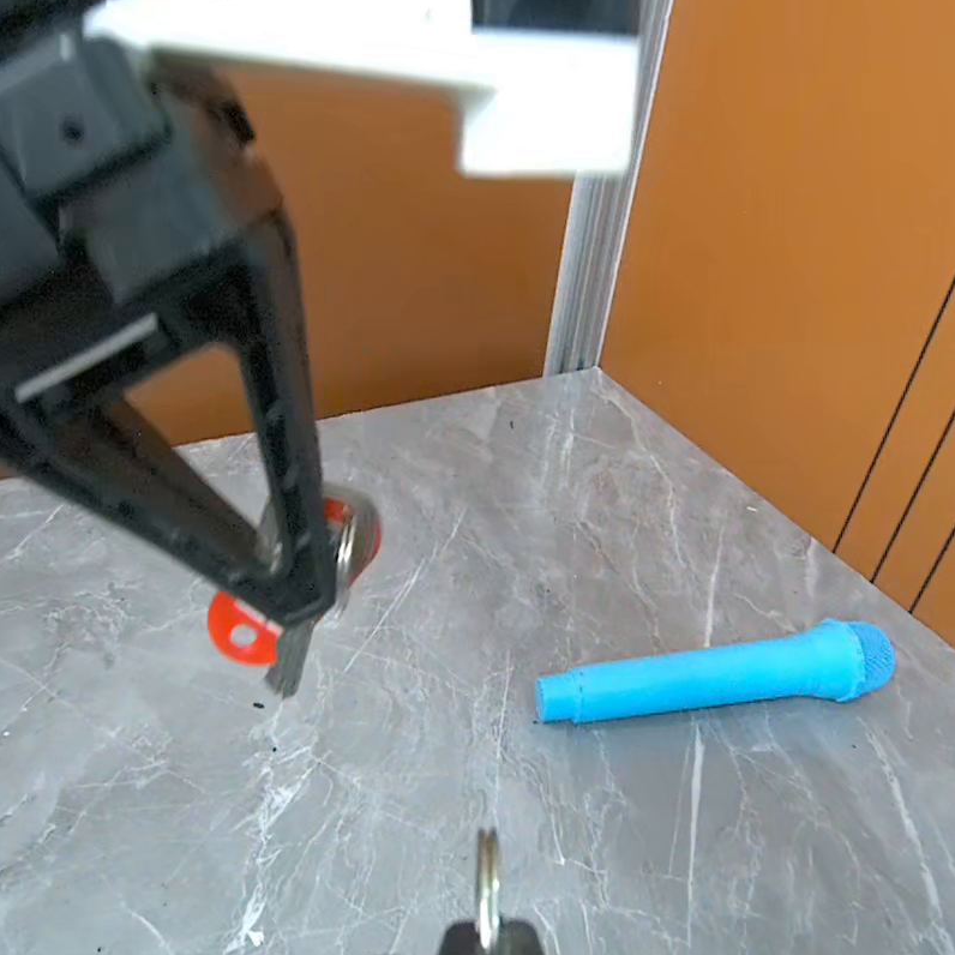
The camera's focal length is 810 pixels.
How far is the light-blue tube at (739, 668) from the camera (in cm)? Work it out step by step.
True span ≈ 23.2 cm
Edges: (537, 686), (894, 656)
Apparent span = √((894 − 537)² + (686 − 656)²) = 358 px
Depth = focal length × true span / apparent span = 810 × 23.2 / 358 = 52.5 cm
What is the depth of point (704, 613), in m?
0.582
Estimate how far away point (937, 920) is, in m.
0.420
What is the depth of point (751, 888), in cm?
41.9
